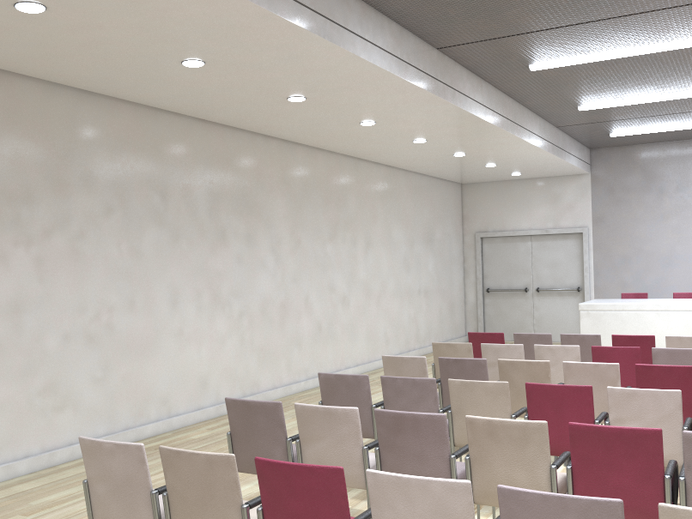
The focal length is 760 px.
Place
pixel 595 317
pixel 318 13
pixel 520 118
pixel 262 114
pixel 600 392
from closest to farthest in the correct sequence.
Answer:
pixel 318 13, pixel 600 392, pixel 262 114, pixel 520 118, pixel 595 317

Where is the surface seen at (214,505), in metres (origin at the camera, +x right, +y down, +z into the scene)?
(-0.61, 1.15, 3.52)

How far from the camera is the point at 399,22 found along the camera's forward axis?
717cm

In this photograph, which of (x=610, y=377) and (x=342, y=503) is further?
(x=610, y=377)

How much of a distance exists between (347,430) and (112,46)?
11.6 feet

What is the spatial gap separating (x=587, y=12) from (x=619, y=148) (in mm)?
9000

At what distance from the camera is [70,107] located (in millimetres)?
7185

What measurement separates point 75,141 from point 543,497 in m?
5.89

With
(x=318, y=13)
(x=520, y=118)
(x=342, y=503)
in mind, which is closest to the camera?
(x=342, y=503)

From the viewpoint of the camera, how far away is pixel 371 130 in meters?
9.99

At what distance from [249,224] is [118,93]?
8.98 feet

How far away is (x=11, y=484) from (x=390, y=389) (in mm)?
3265

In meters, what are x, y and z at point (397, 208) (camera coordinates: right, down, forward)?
(0.92, -0.93, 13.86)

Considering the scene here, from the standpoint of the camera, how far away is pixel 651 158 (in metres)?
15.2

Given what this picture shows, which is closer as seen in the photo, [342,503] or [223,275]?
[342,503]

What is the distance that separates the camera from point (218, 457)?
3.45 meters

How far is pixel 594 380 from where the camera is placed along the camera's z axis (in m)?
6.26

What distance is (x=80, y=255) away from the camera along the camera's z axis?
23.7 feet

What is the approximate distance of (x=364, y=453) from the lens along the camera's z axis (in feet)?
14.9

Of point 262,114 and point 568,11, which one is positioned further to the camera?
point 262,114

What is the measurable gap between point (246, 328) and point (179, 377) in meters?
1.39

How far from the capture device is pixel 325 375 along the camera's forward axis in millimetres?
6014

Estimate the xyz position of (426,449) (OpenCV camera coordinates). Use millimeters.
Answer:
(455, 1078, 4329)
